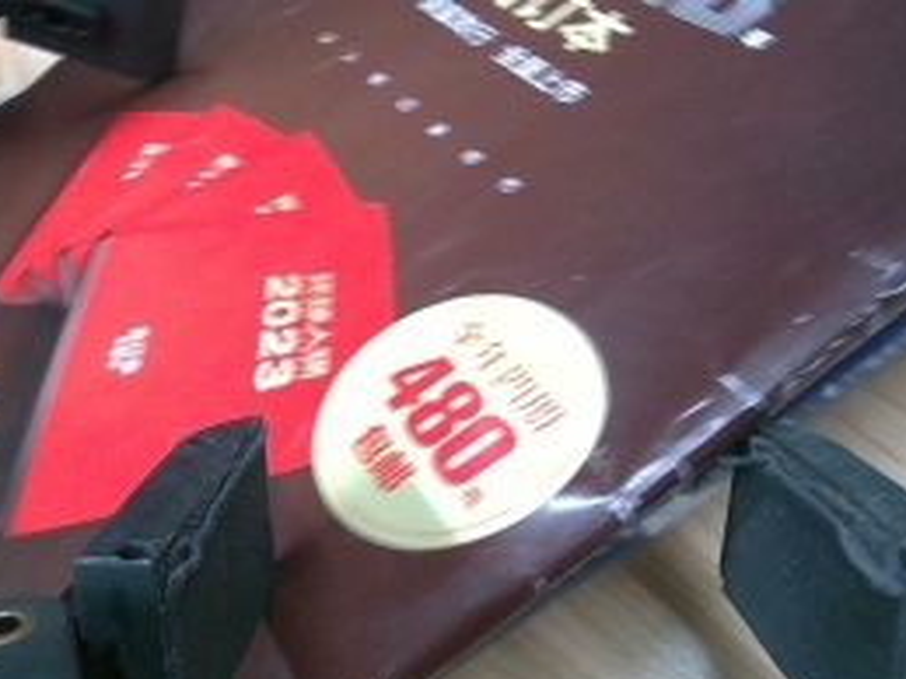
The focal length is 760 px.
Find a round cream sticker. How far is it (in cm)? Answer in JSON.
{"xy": [466, 400], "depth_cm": 11.5}
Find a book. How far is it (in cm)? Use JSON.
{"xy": [676, 183], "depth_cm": 12.5}
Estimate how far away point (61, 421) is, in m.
0.140
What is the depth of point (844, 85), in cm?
12.4
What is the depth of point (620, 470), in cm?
10.2
